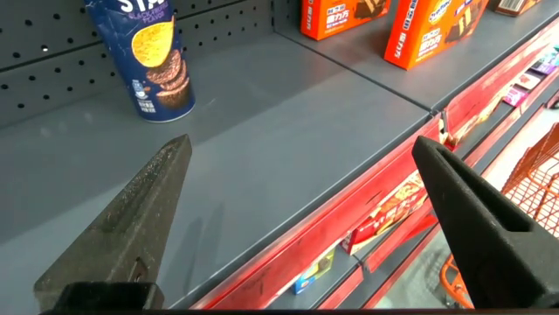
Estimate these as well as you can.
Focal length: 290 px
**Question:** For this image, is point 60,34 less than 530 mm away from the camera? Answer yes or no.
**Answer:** Yes

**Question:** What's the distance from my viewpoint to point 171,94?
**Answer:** 30.1 cm

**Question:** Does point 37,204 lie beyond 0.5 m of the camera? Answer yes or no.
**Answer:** No

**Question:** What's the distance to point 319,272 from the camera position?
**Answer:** 56.7 cm

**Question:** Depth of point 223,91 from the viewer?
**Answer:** 35.5 cm

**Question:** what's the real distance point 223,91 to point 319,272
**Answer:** 40.4 cm

